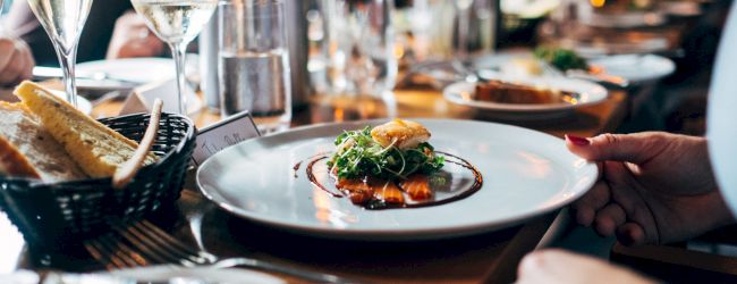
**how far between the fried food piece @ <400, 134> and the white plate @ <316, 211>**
132 mm.

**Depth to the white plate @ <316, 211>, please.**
679 mm.

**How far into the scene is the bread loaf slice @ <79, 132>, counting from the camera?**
667 mm.

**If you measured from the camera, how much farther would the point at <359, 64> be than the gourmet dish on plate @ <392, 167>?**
415 mm.

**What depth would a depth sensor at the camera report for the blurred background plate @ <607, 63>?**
1378 mm.

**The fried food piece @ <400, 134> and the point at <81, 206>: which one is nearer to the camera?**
The point at <81, 206>.

